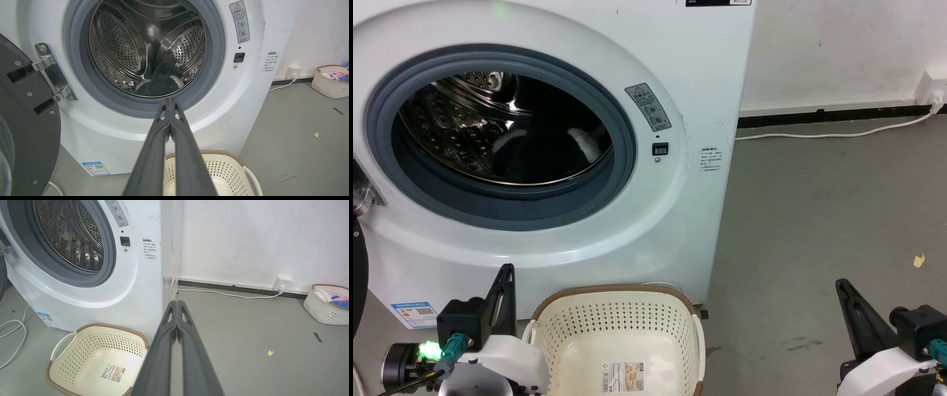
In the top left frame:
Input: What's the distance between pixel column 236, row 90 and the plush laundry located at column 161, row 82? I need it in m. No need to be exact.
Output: They're about 0.28 m apart.
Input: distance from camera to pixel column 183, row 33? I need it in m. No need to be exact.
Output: 0.63 m from the camera.
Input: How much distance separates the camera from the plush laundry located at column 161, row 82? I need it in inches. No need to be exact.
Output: That's 21 in.
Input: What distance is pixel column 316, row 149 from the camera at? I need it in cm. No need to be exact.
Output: It's 60 cm away.
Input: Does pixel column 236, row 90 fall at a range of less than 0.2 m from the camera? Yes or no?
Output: no
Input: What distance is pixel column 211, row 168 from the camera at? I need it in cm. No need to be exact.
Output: Maybe 50 cm.
